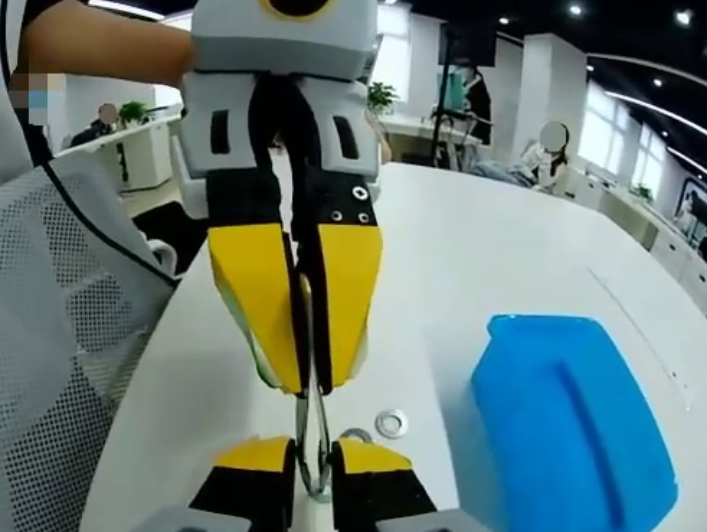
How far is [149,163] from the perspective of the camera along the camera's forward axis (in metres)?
2.610

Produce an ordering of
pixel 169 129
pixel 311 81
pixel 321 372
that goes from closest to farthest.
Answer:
pixel 321 372
pixel 311 81
pixel 169 129

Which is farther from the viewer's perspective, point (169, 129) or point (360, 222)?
point (169, 129)

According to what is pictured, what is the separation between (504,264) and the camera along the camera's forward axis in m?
0.359

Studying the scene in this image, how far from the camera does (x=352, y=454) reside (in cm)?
8.4

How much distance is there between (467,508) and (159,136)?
3.664 m

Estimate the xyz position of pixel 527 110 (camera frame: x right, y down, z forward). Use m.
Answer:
(2.459, -2.207, 3.327)

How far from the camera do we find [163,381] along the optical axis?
16.2cm

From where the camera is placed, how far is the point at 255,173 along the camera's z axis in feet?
0.295

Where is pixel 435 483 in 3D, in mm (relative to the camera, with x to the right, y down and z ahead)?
(50, 116, 132)

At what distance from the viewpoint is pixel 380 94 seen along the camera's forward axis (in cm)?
281.7

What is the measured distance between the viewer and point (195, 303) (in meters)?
0.232

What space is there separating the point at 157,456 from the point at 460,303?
10.68 inches

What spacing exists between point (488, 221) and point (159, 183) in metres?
3.329

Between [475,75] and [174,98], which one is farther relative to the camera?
[174,98]

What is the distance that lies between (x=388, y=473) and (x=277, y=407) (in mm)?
108

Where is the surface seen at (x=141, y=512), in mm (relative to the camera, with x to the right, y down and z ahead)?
(-104, 123, 87)

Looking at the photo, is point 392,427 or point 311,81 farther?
point 392,427

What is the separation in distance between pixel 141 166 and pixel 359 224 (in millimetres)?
3562

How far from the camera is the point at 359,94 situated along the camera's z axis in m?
0.127

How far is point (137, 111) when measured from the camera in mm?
2597

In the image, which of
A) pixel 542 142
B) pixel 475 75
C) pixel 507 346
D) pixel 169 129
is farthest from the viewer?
pixel 169 129

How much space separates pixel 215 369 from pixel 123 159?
3.629 m
